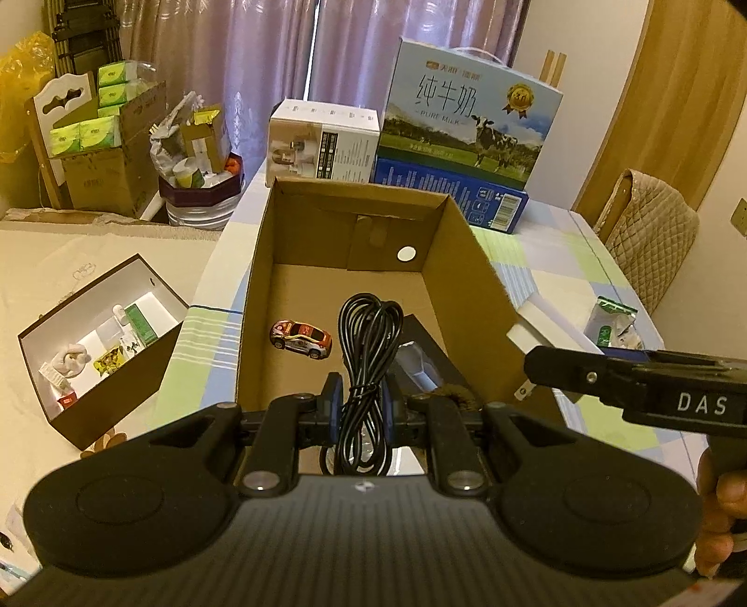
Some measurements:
I need the 3D location of the toy car in the camera's coordinate frame (x right, y down, z forward). What is it in mm?
(-63, 44, 350)
